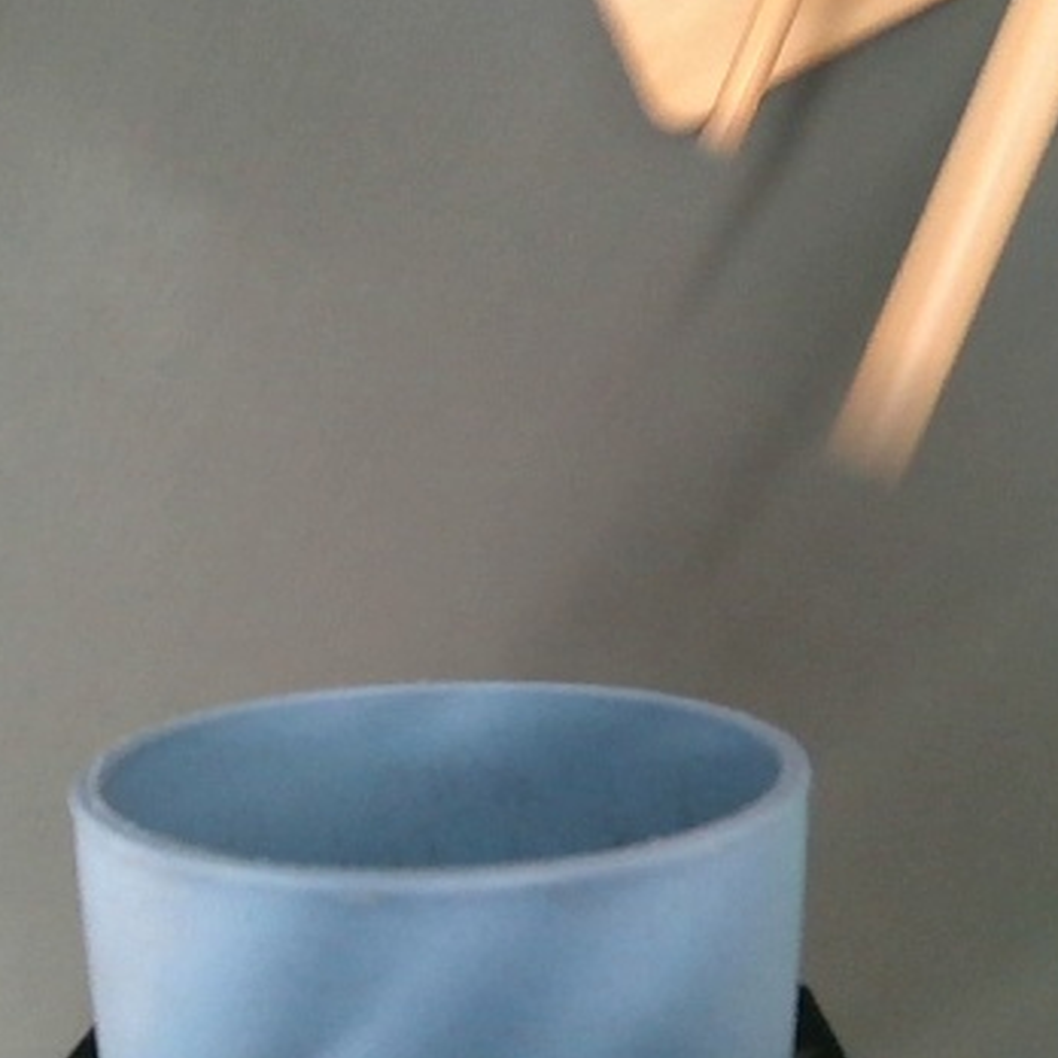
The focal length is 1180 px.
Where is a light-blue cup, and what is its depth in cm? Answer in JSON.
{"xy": [442, 950], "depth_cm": 9.8}
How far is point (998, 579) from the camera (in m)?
0.526
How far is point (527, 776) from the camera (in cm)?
18.7
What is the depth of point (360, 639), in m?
0.564
